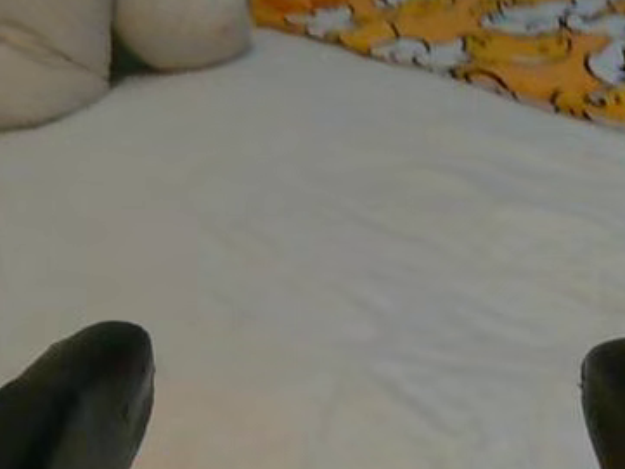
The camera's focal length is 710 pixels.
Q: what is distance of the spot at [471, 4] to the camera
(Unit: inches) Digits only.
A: 45.4
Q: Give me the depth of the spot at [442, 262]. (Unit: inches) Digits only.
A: 21.0
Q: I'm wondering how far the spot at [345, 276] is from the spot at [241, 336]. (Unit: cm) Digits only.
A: 9.7
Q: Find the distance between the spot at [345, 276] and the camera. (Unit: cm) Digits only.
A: 53.6
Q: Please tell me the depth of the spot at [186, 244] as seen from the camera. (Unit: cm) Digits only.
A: 61.7
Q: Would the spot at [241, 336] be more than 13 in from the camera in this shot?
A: Yes
